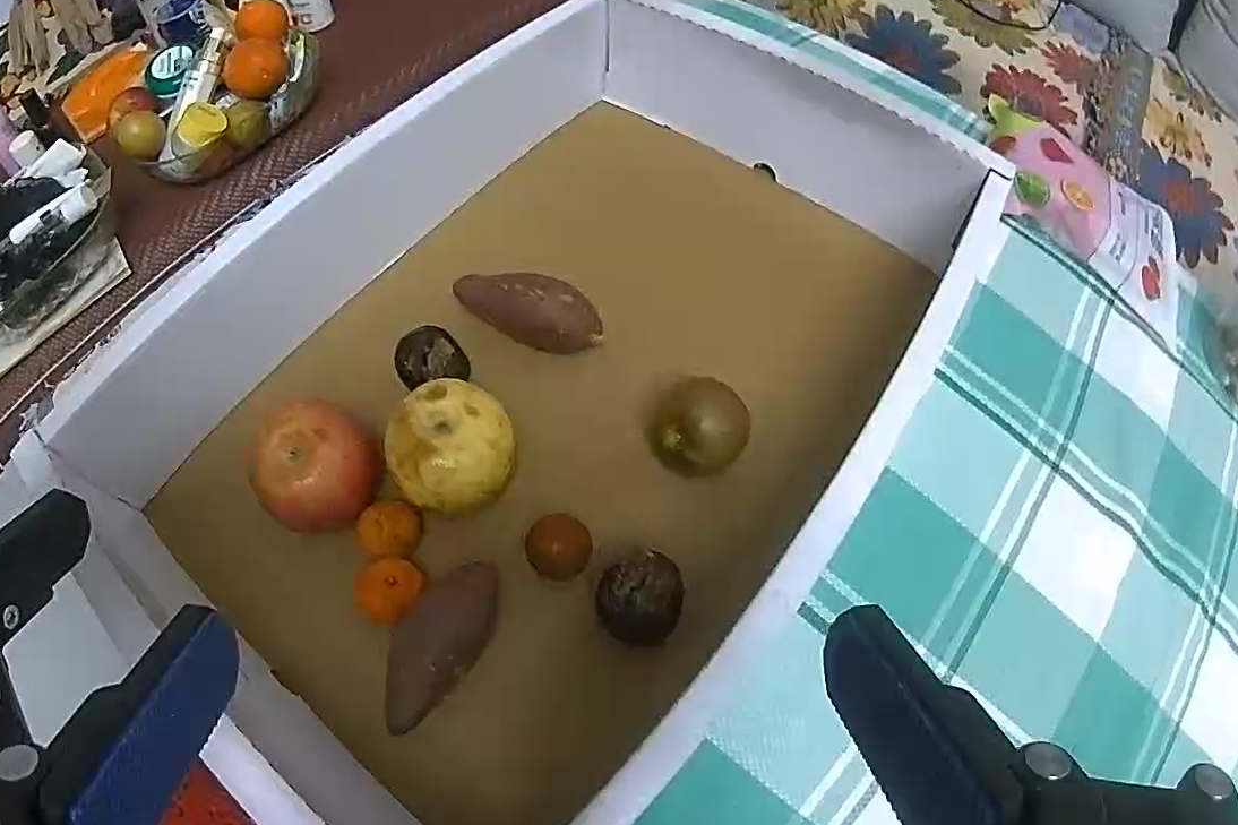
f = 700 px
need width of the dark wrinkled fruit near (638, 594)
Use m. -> 0.042 m
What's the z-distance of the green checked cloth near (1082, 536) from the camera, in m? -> 0.310 m
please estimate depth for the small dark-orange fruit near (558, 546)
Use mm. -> 316 mm
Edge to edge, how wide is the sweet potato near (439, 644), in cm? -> 3.9 cm
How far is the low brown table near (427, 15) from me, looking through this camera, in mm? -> 753 mm
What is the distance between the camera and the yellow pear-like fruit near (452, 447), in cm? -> 31.6 cm
